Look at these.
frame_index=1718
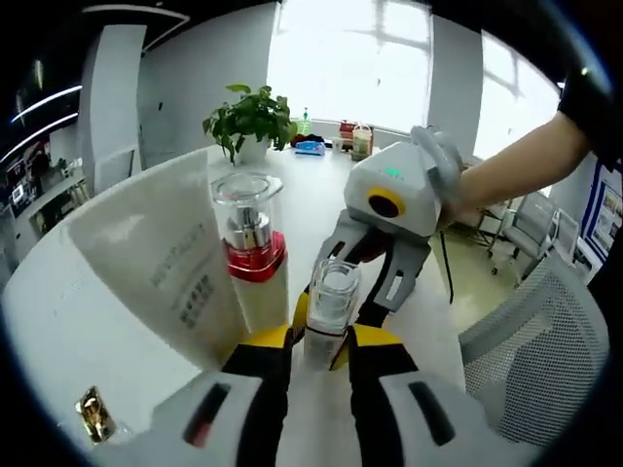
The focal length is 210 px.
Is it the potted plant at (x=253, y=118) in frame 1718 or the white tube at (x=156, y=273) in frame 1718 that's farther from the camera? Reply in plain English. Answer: It's the potted plant.
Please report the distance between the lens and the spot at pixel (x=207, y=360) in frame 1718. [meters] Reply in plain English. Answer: That's 0.072 m.
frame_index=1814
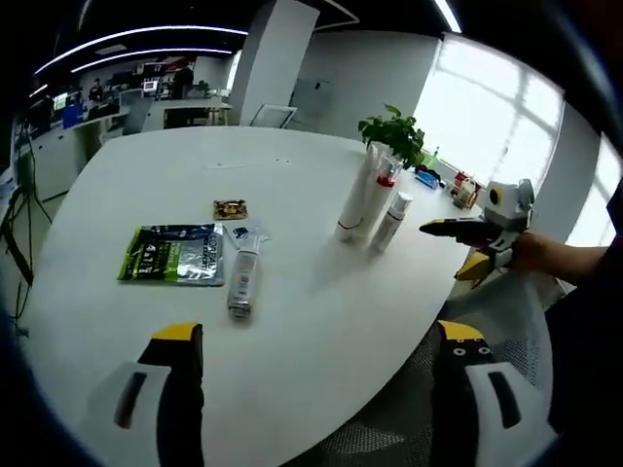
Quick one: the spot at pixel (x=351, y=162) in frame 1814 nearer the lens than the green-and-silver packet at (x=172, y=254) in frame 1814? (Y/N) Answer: N
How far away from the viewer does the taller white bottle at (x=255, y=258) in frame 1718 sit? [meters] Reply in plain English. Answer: The camera is 0.107 m from the taller white bottle at (x=255, y=258) in frame 1718.
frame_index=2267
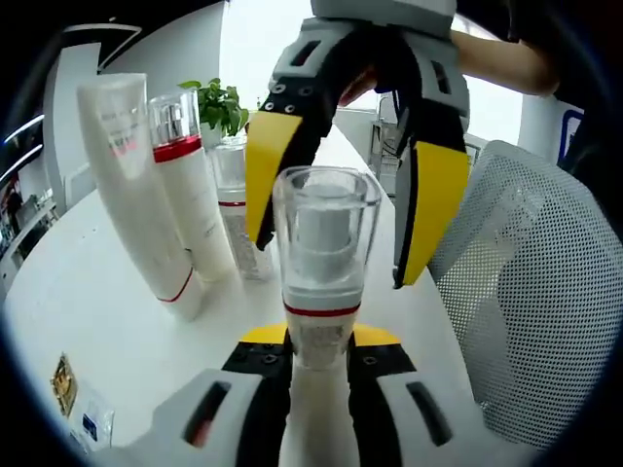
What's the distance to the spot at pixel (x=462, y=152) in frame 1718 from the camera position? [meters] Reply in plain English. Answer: Its depth is about 1.773 m.
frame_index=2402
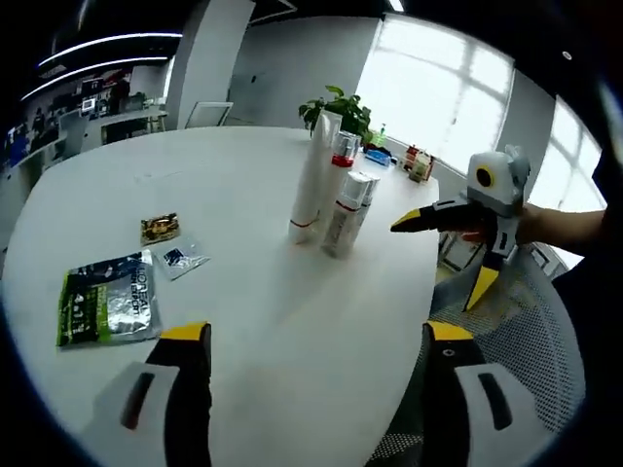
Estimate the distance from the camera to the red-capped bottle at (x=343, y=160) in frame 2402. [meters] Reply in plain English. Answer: Around 0.276 m.
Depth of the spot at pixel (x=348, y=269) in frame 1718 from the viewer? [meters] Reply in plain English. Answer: 0.118 m, roughly.
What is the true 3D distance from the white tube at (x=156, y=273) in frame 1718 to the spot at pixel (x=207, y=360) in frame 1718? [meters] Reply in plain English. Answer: Around 0.053 m.
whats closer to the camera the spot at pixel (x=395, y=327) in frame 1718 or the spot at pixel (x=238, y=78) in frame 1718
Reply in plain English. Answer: Should be the spot at pixel (x=395, y=327) in frame 1718.
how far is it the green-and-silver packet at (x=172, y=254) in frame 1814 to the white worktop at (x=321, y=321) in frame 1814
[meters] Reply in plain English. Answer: 0.222 m
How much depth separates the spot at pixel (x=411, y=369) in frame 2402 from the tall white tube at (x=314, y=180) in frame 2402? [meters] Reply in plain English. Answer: About 0.076 m further away.
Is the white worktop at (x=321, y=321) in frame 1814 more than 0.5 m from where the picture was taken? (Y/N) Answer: N
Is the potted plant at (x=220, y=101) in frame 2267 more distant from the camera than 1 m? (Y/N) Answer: N
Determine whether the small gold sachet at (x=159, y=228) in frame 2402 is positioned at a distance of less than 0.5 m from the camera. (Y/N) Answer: Y
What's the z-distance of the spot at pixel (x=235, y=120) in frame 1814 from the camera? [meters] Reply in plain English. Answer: 2.464 m.
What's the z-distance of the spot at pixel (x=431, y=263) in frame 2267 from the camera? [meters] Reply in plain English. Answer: Maybe 0.208 m.
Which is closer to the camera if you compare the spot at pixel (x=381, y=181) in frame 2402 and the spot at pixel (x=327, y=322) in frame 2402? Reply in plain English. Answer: The spot at pixel (x=327, y=322) in frame 2402, by the look of it.
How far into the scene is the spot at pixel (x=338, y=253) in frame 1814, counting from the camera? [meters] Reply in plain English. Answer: About 0.351 m from the camera.
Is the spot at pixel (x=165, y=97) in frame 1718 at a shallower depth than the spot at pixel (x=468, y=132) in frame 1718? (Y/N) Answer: N
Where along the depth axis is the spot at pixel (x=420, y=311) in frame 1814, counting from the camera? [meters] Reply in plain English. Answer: Looks like 0.287 m.
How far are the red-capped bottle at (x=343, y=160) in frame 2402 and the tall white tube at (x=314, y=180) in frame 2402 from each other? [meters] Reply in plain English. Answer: approx 0.062 m
